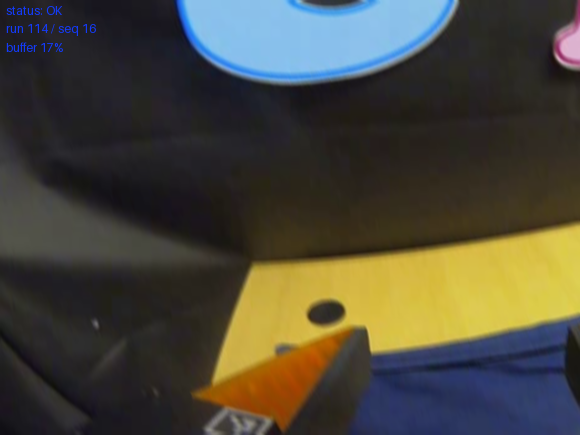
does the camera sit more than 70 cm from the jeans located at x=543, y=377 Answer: no
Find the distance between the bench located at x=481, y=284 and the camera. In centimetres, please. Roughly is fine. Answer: approximately 49 cm
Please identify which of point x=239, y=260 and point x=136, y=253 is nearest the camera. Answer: point x=136, y=253
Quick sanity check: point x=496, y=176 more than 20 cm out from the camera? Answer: yes
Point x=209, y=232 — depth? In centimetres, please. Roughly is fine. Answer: approximately 58 cm
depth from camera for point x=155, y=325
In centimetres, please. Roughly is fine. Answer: approximately 53 cm
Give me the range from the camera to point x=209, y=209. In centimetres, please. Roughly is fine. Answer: approximately 55 cm
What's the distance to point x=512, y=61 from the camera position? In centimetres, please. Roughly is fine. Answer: approximately 35 cm
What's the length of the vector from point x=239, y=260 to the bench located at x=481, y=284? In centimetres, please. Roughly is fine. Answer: approximately 37 cm
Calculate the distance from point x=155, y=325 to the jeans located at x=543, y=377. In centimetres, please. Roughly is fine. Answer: approximately 49 cm
